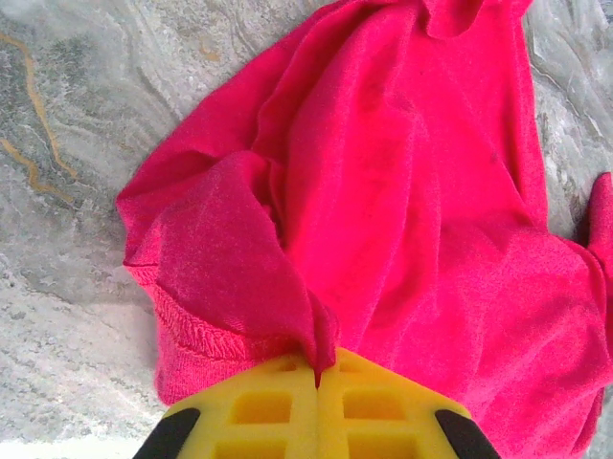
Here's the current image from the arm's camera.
Work out how far the spot at pixel (72, 425) is from the camera's viewpoint. Report lengths in mm. A rough figure will do. Reply in plain English.
=> The spot at pixel (72, 425) has a depth from the camera of 146 millimeters.
depth check: the spot at pixel (170, 183) vs the spot at pixel (299, 336), which is farther
Reply in plain English.
=> Of the pair the spot at pixel (170, 183) and the spot at pixel (299, 336), the one farther out is the spot at pixel (170, 183).
Out of the spot at pixel (284, 238) and the spot at pixel (460, 255), which one is the farther away? Reply in plain English.
=> Of the spot at pixel (284, 238) and the spot at pixel (460, 255), the one with the larger depth is the spot at pixel (460, 255).
what's the real distance the spot at pixel (299, 336) to the spot at pixel (460, 255)
Report lengths in mm. A rough figure will do. Reply in plain English.
=> The spot at pixel (299, 336) and the spot at pixel (460, 255) are 190 millimeters apart.
